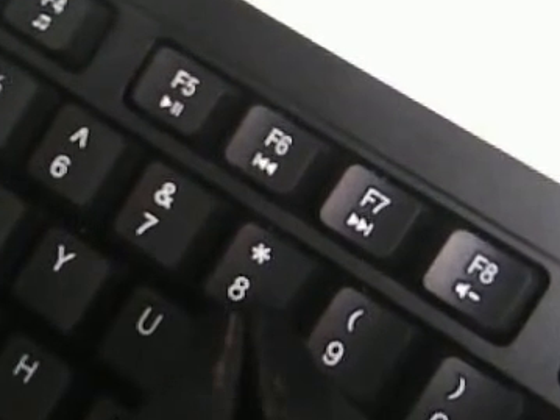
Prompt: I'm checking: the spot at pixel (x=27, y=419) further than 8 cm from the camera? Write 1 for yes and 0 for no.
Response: 1

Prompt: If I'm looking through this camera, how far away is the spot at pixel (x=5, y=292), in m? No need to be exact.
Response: about 0.13 m

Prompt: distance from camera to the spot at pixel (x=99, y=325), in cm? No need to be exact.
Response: about 13 cm

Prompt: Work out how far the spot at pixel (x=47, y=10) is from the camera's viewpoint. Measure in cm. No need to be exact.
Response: about 13 cm

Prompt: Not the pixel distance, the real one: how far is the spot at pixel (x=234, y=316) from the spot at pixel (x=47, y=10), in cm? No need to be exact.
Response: about 7 cm

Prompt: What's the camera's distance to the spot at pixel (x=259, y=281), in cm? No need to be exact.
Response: about 13 cm

